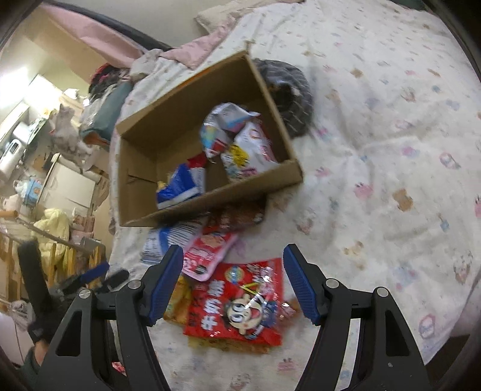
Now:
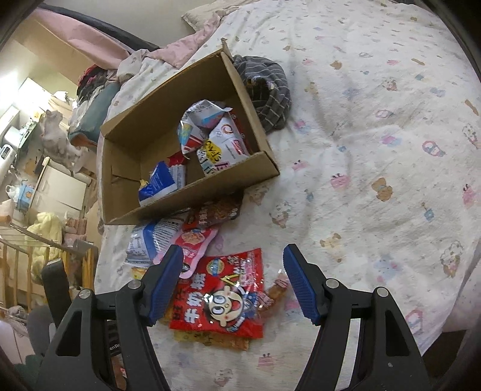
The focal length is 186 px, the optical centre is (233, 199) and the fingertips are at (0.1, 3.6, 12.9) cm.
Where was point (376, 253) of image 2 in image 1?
[395, 261]
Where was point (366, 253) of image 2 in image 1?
[386, 261]
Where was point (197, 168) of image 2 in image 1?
[219, 171]
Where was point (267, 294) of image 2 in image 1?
[289, 305]
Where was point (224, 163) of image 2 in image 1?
[251, 169]
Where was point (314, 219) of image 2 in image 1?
[338, 227]
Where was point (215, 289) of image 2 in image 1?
[235, 297]
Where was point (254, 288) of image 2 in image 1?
[273, 297]
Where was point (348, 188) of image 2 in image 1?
[370, 197]
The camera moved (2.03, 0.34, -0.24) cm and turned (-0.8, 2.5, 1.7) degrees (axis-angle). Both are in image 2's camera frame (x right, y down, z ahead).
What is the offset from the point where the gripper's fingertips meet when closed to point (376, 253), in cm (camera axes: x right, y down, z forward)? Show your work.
Same point in image 1: (395, 261)
Lens distortion: too large to triangulate
Depth by eye ≈ 13.3 cm
Right of the camera ≈ 13.8 cm
Down from the camera ≈ 5.1 cm
From the fingertips = (right, down, depth) - fingertips = (13.8, 5.1, 13.3) - (0.1, 3.6, 12.9) = (13.7, 1.5, 0.4) cm
Between the fingers? no
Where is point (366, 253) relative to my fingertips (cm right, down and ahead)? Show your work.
Same point in image 1: (386, 261)
Lens distortion: too large to triangulate
Depth by eye ≈ 14.1 cm
Right of the camera ≈ 13.1 cm
Down from the camera ≈ 5.3 cm
From the fingertips = (right, down, depth) - fingertips = (13.1, 5.3, 14.1) - (0.1, 3.6, 12.9) = (13.0, 1.7, 1.2) cm
Between the fingers? no
